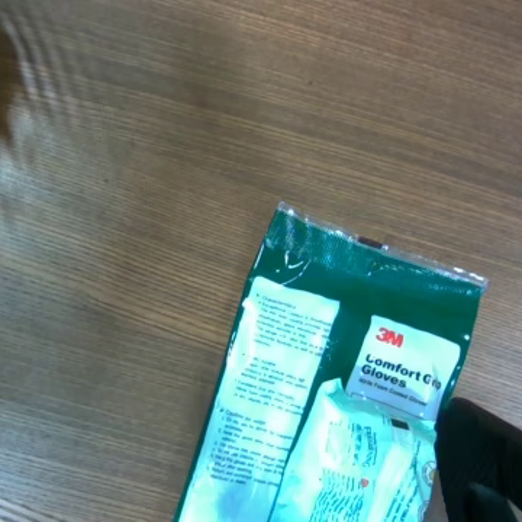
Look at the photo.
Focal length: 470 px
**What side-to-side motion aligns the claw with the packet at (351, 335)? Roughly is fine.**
I'd say 9 cm to the right.

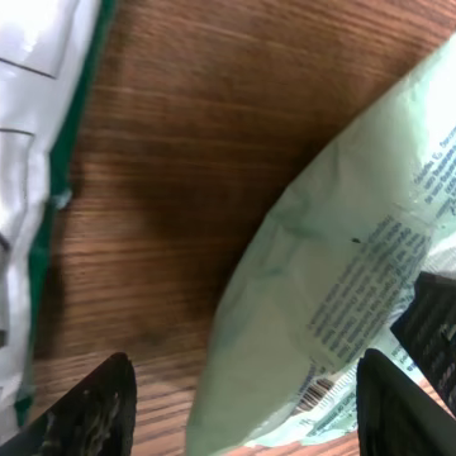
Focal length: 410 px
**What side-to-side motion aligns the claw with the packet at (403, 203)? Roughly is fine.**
I'd say 4 cm to the right.

